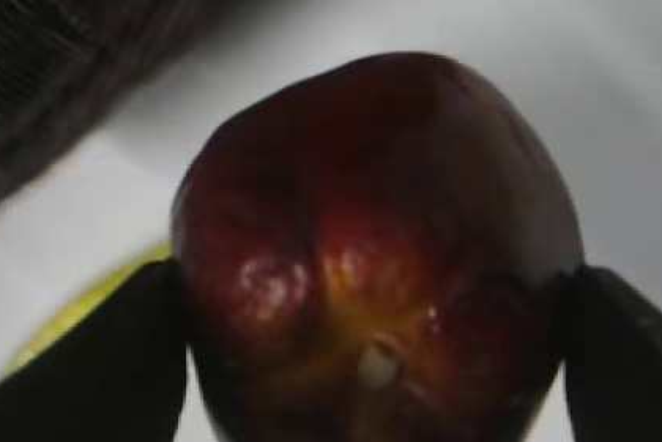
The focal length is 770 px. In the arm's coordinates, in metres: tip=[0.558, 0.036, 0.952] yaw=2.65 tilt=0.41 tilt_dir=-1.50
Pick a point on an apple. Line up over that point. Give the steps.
Apple: at (375, 283)
Where the gripper would land: (376, 326)
Error right in the picture ≈ 0.004 m
Error up in the picture ≈ 0.011 m
Picture right, in the arm's axes = (cos(yaw), sin(yaw)) = (cos(2.65), sin(2.65)) = (-0.882, 0.472)
Picture up, in the arm's axes = (-sin(yaw), cos(yaw)) = (-0.472, -0.882)
Move = error right · picture right + error up · picture up = 0.004 · (-0.882, 0.472) + 0.011 · (-0.472, -0.882) = (-0.009, -0.008) m
Goal = tip + move = (0.558, 0.036) + (-0.009, -0.008) = (0.549, 0.028) m
Length of the move = √((-0.009)² + (-0.008)²) = 0.012 m
Lined up already (within 0.02 m)? 0.012 < 0.02, so yes
